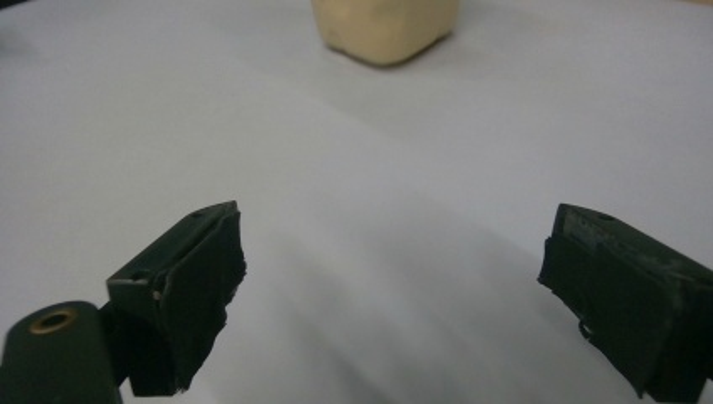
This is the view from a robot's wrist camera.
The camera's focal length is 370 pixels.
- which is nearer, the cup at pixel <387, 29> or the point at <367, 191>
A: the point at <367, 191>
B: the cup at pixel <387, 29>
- A
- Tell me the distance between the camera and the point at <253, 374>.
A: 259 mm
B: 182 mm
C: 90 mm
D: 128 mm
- D
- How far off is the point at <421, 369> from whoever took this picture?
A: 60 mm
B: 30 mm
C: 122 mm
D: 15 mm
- C
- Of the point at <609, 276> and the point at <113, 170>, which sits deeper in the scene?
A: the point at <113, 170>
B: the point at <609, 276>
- A
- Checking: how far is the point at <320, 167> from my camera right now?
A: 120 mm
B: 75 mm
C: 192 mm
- C
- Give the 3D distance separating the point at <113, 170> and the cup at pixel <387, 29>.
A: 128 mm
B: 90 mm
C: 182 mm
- C
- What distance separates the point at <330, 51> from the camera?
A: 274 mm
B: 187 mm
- A
